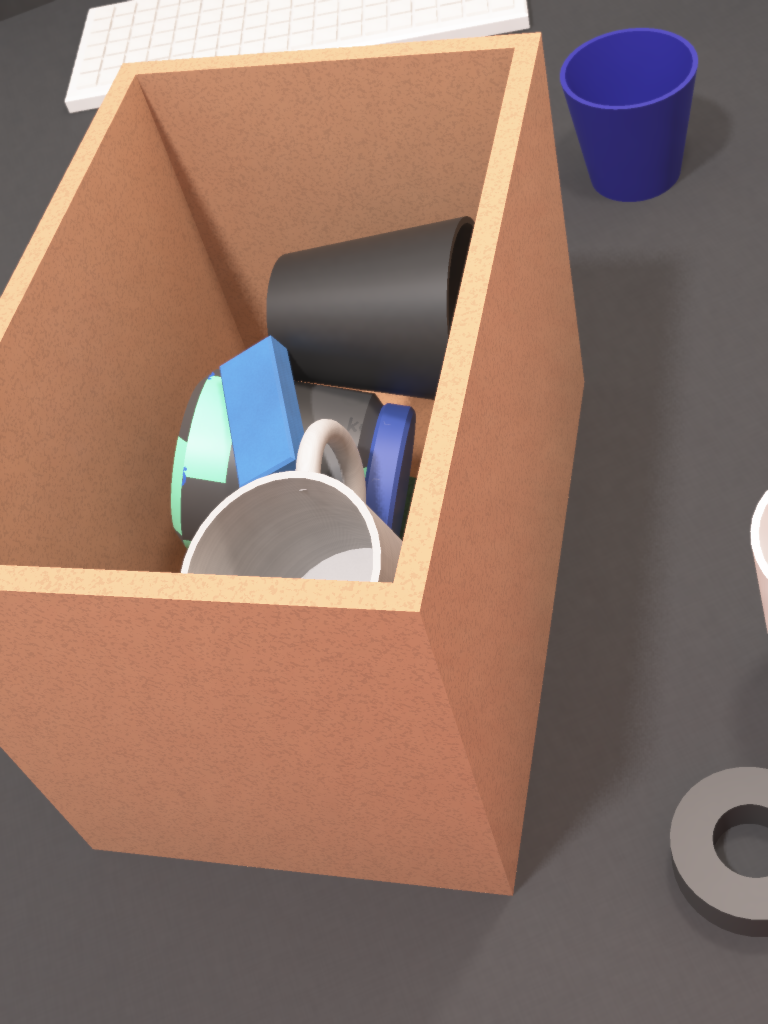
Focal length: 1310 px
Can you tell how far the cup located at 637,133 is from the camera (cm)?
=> 76.8 cm.
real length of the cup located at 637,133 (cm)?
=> 10.2 cm.
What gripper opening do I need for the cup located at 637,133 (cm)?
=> 7.2 cm.
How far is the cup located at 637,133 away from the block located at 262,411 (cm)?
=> 34.2 cm.
